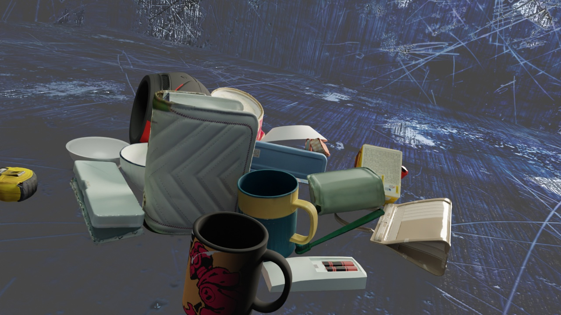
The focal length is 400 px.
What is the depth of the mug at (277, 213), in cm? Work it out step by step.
Edge pixels: (250, 171), (303, 245)
True span ≈ 12.6 cm
Apparent span = √((303 - 250)² + (245 - 171)²) = 91 px
Depth = focal length · true span / apparent span = 400 · 12.6 / 91 = 55.4 cm
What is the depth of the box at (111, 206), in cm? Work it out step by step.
Edge pixels: (91, 160), (122, 238)
True span ≈ 12.6 cm
Apparent span = √((122 - 91)² + (238 - 160)²) = 84 px
Depth = focal length · true span / apparent span = 400 · 12.6 / 84 = 60.0 cm
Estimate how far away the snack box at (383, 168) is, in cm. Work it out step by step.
Edge pixels: (385, 148), (386, 203)
True span ≈ 11.4 cm
Apparent span = √((386 - 385)² + (203 - 148)²) = 55 px
Depth = focal length · true span / apparent span = 400 · 11.4 / 55 = 82.9 cm
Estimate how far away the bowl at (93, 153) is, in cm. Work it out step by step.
Edge pixels: (65, 145), (119, 153)
True span ≈ 9.9 cm
Apparent span = √((119 - 65)² + (153 - 145)²) = 55 px
Depth = focal length · true span / apparent span = 400 · 9.9 / 55 = 72.0 cm
